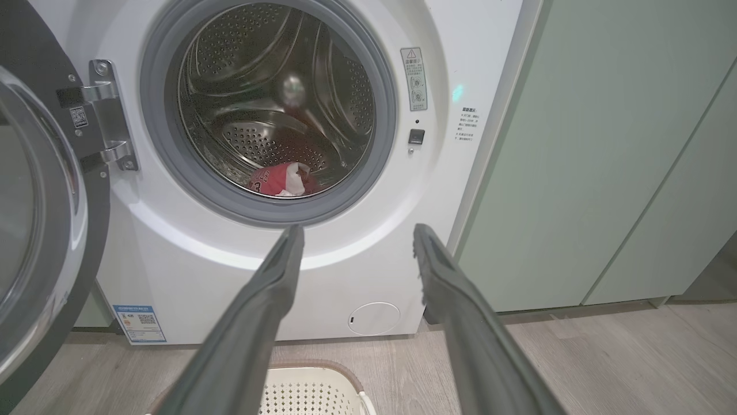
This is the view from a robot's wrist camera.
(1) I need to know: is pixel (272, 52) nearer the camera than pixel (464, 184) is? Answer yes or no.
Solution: no
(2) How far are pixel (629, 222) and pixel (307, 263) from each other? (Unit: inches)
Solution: Around 27.3 inches.
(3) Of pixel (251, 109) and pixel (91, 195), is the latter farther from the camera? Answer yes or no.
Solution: no
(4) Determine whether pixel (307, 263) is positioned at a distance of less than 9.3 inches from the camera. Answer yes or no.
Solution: no
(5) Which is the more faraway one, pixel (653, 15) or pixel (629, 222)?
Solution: Pixel (629, 222) is further.
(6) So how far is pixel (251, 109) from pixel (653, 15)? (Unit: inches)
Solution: Approximately 30.3 inches.
